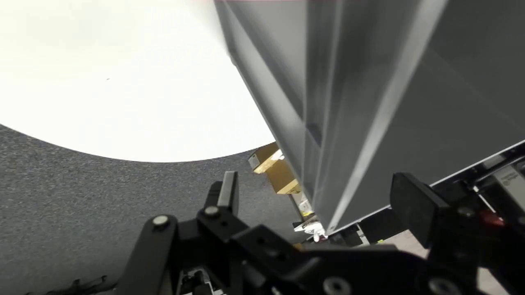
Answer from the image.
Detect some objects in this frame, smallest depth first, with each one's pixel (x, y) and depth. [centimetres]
1. brown cardboard box: [283, 180]; 252.7 cm
2. brown cardboard box: [261, 159]; 253.2 cm

